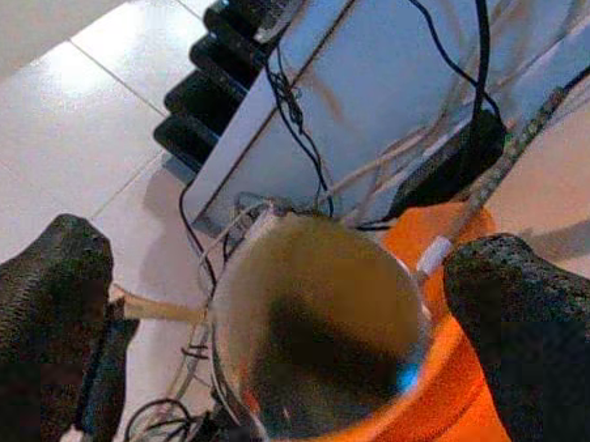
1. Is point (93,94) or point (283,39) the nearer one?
point (283,39)
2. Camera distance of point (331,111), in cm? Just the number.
59.5
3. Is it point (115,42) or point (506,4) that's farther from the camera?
point (115,42)
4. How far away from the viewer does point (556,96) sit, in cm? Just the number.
27.3
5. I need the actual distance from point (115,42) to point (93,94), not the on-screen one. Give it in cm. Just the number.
13.5
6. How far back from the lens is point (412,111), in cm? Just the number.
54.8
